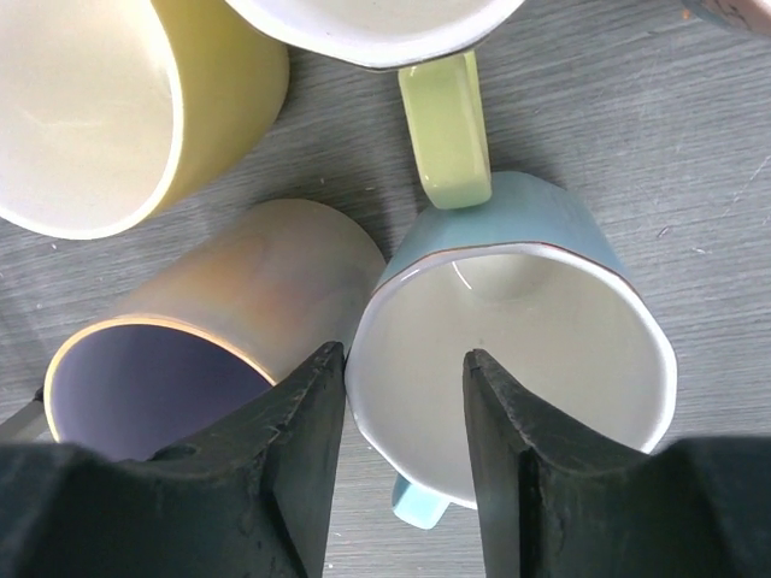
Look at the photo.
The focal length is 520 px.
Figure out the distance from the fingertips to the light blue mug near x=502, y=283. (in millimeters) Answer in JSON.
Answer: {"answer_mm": 96}
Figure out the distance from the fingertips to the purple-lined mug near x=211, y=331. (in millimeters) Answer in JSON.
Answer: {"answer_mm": 52}
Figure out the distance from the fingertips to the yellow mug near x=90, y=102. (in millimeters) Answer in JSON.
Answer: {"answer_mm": 131}
